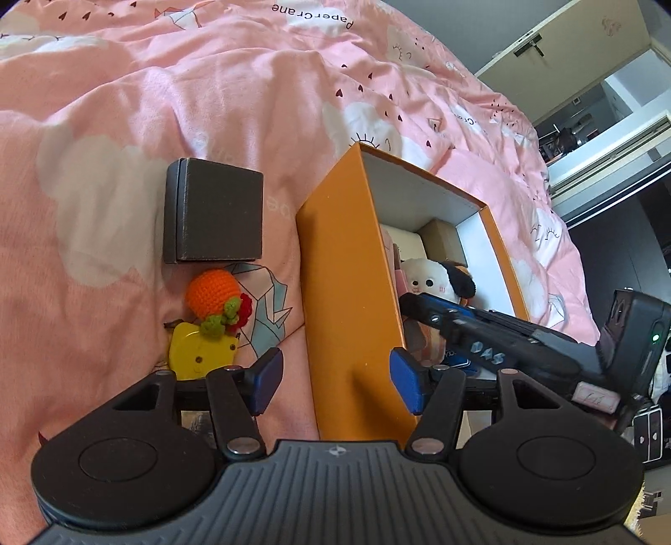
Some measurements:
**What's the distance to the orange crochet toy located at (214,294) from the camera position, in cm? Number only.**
21.2

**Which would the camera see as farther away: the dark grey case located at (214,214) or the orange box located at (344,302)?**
orange box

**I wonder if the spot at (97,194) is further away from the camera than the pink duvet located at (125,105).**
No.

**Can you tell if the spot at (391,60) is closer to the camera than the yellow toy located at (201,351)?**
No.

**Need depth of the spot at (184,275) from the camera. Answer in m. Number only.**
0.221

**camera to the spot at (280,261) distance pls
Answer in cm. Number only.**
28.7

